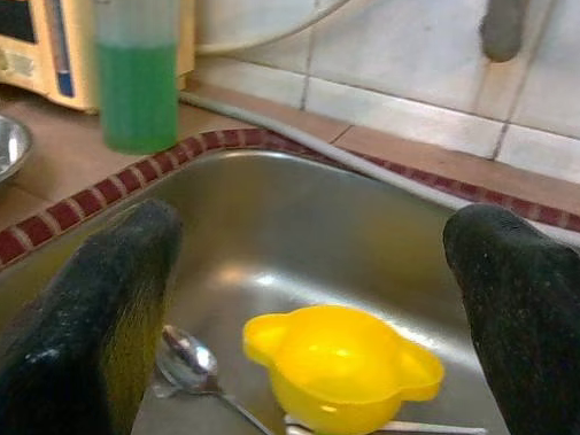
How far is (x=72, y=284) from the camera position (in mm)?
65

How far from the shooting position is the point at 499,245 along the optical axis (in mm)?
83

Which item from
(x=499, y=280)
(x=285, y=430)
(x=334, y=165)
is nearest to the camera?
(x=499, y=280)

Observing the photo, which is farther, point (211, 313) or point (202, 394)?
point (211, 313)

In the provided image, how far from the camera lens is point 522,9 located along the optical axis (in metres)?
0.303

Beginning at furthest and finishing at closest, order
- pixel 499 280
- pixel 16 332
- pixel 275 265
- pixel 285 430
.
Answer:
pixel 275 265
pixel 285 430
pixel 499 280
pixel 16 332

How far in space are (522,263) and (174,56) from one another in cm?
31.3

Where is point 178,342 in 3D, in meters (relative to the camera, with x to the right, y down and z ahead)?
(-0.090, 0.101, 0.375)

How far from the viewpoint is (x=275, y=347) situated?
34.9 cm

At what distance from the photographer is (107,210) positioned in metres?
0.309

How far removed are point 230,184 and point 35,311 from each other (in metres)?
0.347

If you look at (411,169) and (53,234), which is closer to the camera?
(53,234)

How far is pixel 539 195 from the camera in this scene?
0.374 m

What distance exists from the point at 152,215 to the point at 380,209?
31.0 cm

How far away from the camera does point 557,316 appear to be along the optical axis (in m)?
0.067

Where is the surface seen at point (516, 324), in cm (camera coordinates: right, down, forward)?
(3.7, 1.7, 7.7)

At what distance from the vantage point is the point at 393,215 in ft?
1.254

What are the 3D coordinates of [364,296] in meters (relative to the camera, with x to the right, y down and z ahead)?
(0.067, 0.071, 0.424)

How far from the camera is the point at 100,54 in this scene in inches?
12.44

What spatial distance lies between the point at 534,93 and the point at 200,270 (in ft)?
1.061

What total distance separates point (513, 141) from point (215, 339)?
30.9 cm

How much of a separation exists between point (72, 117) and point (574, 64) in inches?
16.36

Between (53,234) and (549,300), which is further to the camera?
(53,234)
